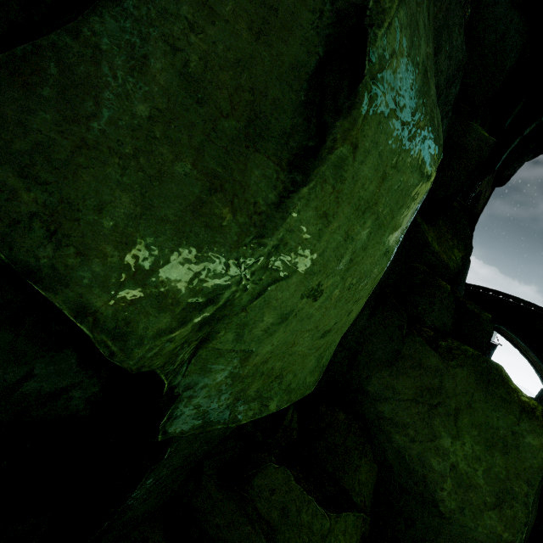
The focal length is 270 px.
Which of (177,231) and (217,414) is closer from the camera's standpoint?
(177,231)

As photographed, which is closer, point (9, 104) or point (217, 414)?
point (9, 104)

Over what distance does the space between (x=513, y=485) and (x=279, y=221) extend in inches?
226

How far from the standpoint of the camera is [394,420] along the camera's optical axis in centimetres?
455

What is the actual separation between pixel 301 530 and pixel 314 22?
4650mm

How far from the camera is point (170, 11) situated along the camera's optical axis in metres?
1.08

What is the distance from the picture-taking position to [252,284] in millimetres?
1413

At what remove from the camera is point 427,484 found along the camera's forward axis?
13.5 feet

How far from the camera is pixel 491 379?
4789mm

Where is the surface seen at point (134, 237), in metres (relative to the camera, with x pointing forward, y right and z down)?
(1.08, -0.55, -0.13)

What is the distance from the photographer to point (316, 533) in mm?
3166

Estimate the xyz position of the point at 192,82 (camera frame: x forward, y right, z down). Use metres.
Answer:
(1.14, -0.33, -0.79)

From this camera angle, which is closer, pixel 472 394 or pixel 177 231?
pixel 177 231

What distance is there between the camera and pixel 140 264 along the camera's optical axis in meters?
1.10

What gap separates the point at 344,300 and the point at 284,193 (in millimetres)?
1225

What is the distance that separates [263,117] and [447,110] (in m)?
4.95

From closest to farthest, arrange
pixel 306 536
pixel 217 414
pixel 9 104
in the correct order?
1. pixel 9 104
2. pixel 217 414
3. pixel 306 536

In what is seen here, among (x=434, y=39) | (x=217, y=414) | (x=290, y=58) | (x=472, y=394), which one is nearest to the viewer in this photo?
(x=290, y=58)

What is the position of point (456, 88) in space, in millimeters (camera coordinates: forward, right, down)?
(4520, 3086, -3044)

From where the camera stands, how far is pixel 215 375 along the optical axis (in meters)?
1.73

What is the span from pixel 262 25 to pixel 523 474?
6.49 m

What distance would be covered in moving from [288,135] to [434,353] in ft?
16.4

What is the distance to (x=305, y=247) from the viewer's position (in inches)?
60.2
